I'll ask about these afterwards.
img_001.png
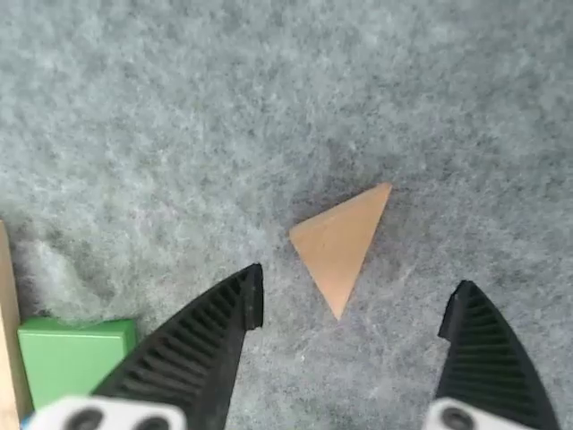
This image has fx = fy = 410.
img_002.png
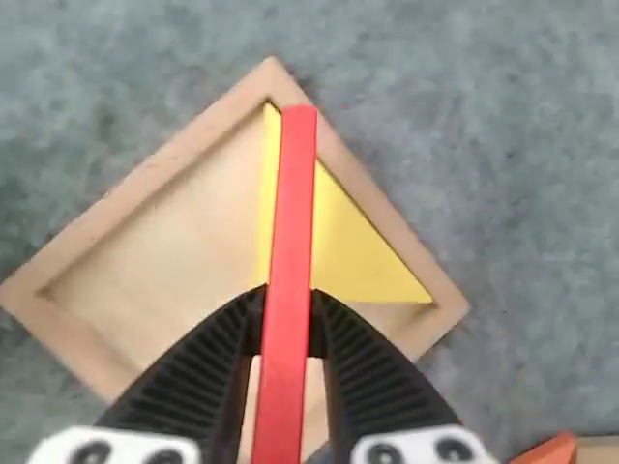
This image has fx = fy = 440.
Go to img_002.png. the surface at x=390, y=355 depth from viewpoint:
10 centimeters
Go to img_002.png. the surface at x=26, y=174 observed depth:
15 centimeters
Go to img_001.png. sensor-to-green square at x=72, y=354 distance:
13 centimeters
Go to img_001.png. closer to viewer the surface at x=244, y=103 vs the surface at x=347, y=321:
the surface at x=244, y=103
